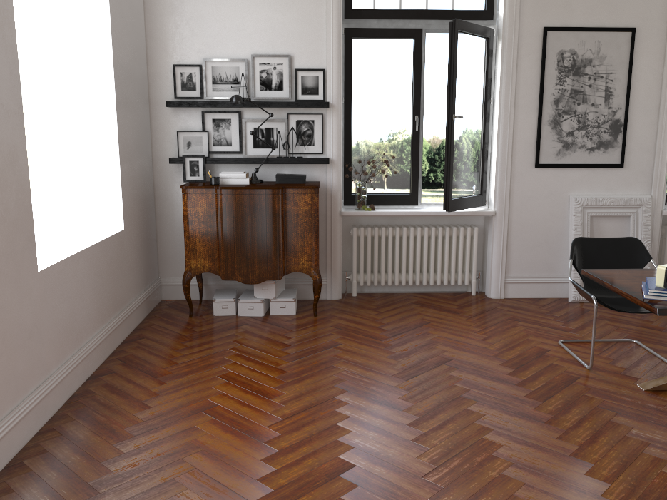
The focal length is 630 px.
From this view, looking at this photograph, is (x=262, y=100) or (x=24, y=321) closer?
(x=24, y=321)

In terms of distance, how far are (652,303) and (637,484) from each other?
986 millimetres

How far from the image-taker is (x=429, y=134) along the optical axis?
9478 millimetres

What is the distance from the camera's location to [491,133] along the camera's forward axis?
6.46m

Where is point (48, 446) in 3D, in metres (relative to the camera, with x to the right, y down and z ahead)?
(-1.54, 1.06, 3.43)

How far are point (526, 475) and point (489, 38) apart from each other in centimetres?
449

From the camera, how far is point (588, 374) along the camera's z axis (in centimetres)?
444

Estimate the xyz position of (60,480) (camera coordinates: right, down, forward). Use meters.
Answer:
(-1.33, 1.12, 3.09)

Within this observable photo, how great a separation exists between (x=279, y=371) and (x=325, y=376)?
0.34 metres

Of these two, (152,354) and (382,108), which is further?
(382,108)

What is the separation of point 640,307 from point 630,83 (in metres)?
2.63

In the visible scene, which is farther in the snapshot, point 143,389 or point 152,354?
point 152,354

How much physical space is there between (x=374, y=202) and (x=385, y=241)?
469mm

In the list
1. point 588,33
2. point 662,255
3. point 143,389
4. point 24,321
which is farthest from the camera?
point 662,255

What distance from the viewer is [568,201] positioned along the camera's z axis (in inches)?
249

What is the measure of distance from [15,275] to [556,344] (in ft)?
12.9

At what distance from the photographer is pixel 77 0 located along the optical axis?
4934mm

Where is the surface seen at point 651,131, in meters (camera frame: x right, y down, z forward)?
(3.14, -1.17, 6.22)

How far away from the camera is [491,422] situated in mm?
3690

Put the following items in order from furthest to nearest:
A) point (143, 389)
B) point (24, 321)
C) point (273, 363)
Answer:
1. point (273, 363)
2. point (143, 389)
3. point (24, 321)

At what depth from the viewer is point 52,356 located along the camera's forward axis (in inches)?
151

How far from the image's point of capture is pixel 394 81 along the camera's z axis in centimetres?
636

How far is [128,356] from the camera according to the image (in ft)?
15.7
